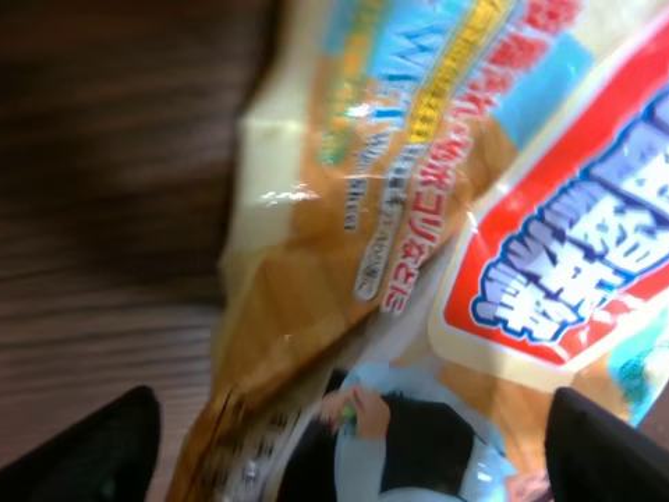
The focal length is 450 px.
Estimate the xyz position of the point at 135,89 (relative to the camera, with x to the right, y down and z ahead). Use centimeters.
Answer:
(-4.0, -3.2, 9.1)

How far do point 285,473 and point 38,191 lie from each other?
3.10 inches

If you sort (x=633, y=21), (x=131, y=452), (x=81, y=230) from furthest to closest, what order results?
(x=81, y=230) → (x=131, y=452) → (x=633, y=21)

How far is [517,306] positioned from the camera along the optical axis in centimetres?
10.4

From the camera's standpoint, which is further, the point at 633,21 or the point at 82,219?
the point at 82,219

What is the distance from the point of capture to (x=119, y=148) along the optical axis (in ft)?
0.319

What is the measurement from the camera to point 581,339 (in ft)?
0.351

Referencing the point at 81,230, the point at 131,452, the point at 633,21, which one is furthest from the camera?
the point at 81,230

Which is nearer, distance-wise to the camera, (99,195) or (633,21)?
(633,21)

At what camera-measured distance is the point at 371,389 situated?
96 mm

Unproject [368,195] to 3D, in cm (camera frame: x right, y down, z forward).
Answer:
(0.7, -1.1, 9.4)

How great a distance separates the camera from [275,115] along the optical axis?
0.310ft

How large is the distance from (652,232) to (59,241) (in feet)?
0.419

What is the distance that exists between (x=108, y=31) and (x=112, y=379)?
0.313ft

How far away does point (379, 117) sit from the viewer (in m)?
0.088

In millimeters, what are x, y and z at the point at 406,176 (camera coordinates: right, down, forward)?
(15, -15, 92)

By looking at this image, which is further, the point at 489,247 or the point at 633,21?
the point at 489,247

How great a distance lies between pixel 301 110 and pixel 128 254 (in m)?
0.056

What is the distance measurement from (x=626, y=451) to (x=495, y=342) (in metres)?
0.041

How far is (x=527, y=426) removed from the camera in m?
0.109

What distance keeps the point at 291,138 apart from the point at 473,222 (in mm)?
42

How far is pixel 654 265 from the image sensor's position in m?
0.090

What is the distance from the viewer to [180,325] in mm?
127
